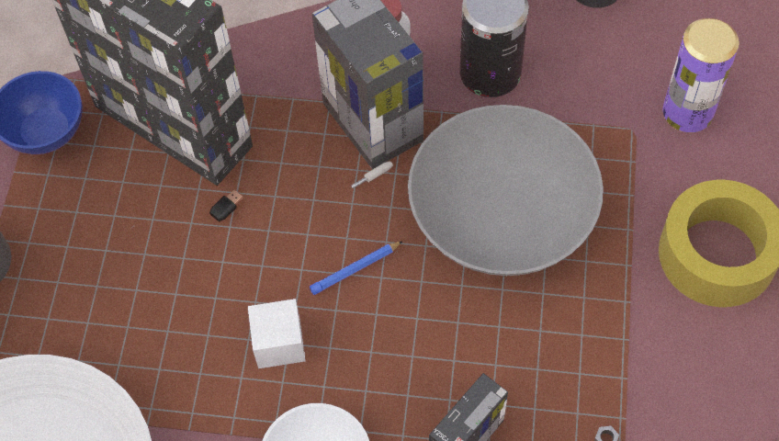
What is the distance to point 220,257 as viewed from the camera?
51.56 inches

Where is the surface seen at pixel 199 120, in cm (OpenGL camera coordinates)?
(-18.0, 9.4, -124.0)

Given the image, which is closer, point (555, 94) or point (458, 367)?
point (458, 367)

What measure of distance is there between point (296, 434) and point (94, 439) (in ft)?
0.62

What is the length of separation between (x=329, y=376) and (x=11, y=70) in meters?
0.81

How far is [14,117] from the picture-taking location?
1.38m

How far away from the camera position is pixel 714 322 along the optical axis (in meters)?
1.26

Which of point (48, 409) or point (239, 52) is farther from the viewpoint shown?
point (239, 52)

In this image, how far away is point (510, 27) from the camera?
128.9 cm

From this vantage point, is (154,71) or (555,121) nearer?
(154,71)

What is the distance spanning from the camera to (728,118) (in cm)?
137.4

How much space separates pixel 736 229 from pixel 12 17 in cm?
97.9

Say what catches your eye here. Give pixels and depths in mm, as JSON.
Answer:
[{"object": "bowl", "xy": [505, 189], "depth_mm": 1334}, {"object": "pencil", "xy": [353, 267], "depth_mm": 1290}]

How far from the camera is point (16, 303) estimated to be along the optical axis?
1.29 m

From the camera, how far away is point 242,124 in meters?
1.32

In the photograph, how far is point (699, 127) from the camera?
53.33 inches

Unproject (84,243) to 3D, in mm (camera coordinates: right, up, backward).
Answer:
(-308, -24, -1321)

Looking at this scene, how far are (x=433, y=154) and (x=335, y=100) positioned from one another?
117mm
